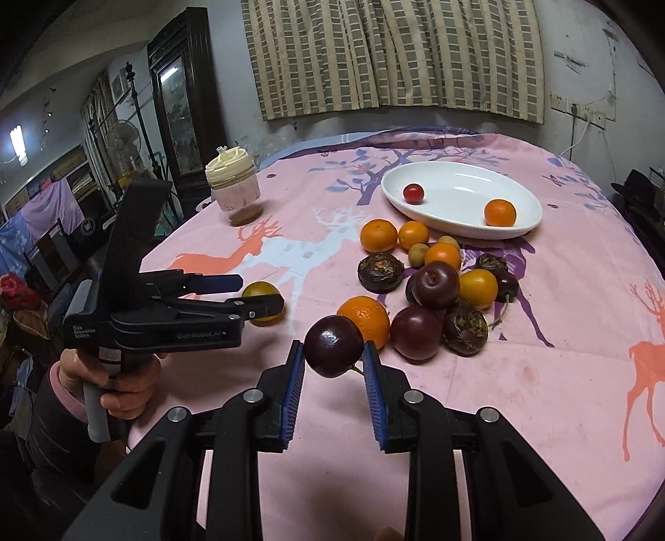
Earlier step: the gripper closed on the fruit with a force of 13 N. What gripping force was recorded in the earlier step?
13 N
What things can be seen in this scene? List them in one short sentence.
There are assorted fruits, a white dish, a jar with a pale lid, a pink tablecloth, black grippers, patterned curtains and a dark cabinet.
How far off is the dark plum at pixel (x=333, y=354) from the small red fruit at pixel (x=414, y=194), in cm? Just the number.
30.1
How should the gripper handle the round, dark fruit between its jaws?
Grip gently to avoid bruising it.
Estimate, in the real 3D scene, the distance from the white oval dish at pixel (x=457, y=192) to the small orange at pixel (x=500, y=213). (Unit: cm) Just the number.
13.3
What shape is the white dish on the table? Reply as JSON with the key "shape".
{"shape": "oval"}
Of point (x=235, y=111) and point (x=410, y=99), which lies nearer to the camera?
point (x=410, y=99)
